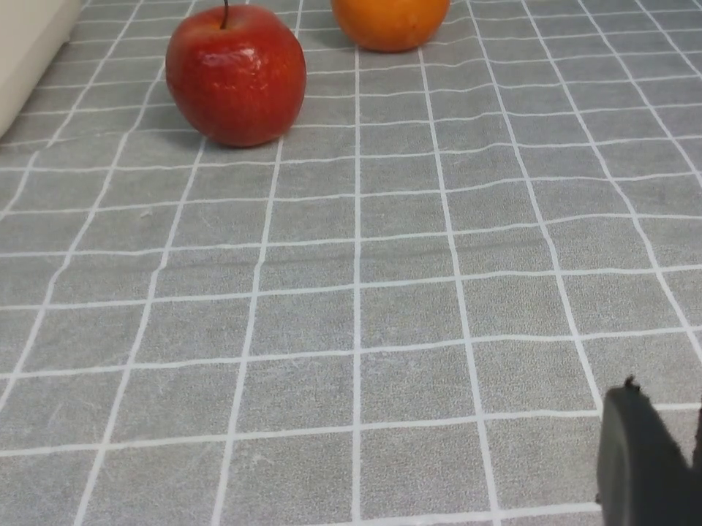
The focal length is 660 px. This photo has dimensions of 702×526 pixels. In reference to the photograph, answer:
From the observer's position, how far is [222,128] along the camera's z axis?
40.2 centimetres

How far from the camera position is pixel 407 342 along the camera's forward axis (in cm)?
29.0

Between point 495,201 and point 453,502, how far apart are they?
0.183 m

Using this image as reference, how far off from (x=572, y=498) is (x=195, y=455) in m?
0.140

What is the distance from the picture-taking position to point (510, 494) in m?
0.230

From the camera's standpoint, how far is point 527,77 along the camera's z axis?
1.562ft

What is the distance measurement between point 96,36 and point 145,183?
0.248 metres

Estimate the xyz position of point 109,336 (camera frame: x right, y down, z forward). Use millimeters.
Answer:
(-108, 33, 311)

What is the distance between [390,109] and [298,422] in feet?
0.848

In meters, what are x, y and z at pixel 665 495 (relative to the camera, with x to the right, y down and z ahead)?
(0.039, 0.029, 0.078)

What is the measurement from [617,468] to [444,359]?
19.4 centimetres

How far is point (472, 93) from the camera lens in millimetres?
463

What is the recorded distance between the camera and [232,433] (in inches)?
10.39

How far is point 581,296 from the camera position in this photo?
299 millimetres

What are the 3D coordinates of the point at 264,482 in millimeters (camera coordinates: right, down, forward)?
(-32, 81, 246)

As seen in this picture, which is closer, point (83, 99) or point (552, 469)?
point (552, 469)

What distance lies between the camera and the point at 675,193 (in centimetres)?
35.3

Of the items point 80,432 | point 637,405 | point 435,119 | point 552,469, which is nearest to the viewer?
point 637,405

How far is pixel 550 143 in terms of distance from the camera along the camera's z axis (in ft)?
1.325

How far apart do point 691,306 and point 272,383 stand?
0.188 meters

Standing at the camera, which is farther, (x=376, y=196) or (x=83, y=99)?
(x=83, y=99)

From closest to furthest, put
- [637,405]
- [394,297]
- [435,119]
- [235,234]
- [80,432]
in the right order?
[637,405] < [80,432] < [394,297] < [235,234] < [435,119]

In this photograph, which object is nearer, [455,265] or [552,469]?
[552,469]
